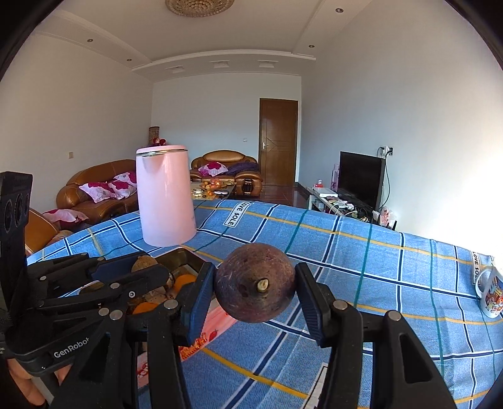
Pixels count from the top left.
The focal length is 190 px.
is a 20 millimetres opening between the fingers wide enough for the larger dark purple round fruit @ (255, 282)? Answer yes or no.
No.
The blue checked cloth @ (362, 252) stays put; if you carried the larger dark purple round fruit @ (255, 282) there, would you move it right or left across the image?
right
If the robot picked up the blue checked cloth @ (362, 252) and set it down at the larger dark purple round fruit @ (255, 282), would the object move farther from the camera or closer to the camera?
closer
